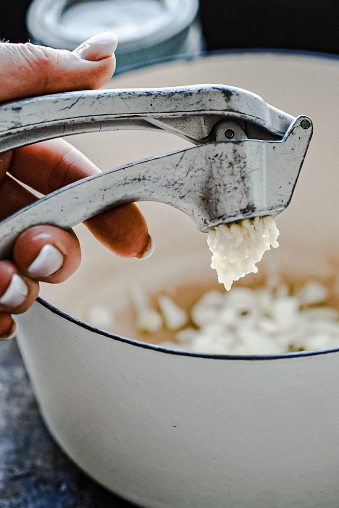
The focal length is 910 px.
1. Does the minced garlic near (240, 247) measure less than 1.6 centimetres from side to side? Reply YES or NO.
NO.
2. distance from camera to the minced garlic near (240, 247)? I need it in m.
It's roughly 0.321 metres from the lens.
